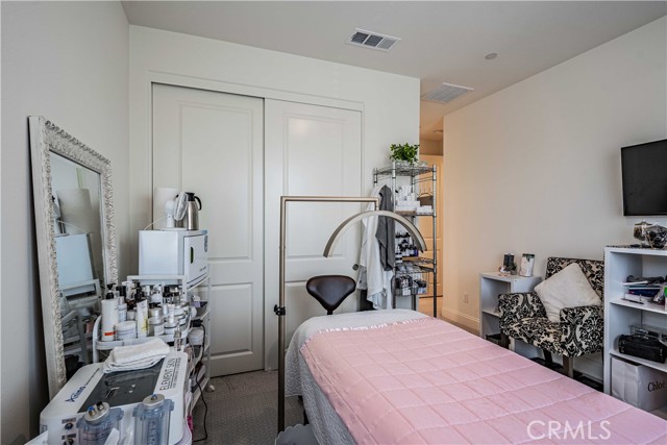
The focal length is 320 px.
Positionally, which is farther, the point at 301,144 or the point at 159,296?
the point at 301,144

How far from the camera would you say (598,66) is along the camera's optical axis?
2713mm

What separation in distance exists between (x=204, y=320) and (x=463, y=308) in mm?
3218

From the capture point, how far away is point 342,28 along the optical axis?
253cm

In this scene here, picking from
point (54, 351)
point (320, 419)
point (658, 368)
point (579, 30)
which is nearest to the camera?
point (54, 351)

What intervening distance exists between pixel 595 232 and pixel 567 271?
0.41 m

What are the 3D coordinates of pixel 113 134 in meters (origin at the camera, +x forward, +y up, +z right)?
(2.08, 0.57, -1.42)

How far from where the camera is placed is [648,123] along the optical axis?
2406mm

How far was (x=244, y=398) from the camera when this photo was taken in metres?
2.39

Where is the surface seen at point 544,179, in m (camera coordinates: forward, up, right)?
(3.16, 0.42, 2.08)

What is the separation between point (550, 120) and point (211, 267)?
3424 mm

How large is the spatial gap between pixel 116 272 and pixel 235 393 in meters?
1.29

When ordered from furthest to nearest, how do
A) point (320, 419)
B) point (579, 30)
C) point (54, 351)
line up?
point (579, 30) → point (320, 419) → point (54, 351)

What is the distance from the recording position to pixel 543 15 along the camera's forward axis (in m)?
2.32

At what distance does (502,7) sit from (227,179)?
2.44m

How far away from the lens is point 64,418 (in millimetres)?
901

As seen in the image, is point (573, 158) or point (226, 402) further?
point (573, 158)

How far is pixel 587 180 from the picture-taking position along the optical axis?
2.81 m

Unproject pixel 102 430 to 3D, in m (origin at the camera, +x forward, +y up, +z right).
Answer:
(0.86, -0.55, -0.61)

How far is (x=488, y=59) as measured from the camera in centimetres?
297

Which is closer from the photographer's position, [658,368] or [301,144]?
[658,368]

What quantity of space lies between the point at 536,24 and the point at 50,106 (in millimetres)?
3079

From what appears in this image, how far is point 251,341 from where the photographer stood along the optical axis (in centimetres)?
284
